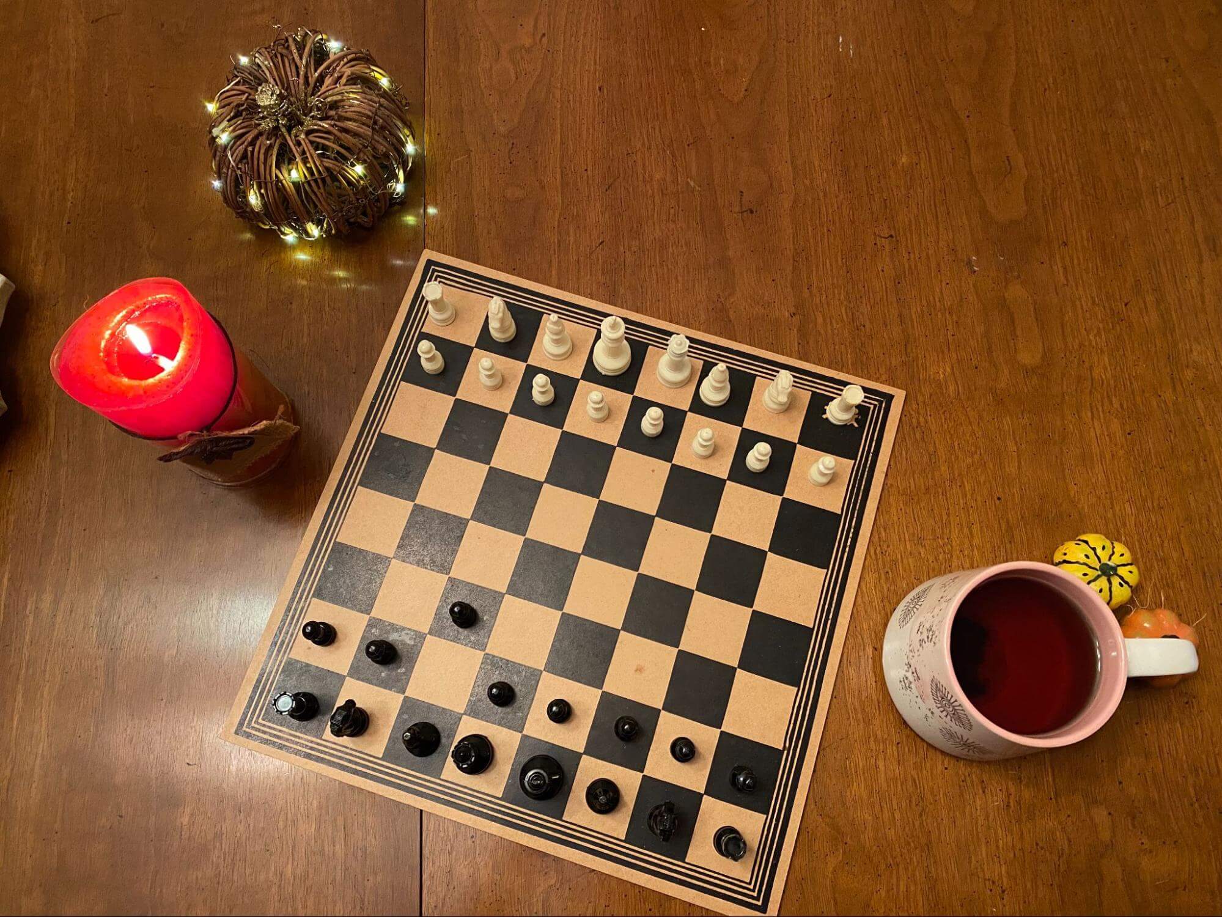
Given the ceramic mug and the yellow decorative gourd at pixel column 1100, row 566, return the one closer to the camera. The ceramic mug
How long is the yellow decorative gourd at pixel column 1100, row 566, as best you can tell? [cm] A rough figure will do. 4 cm
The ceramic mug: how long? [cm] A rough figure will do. 15 cm
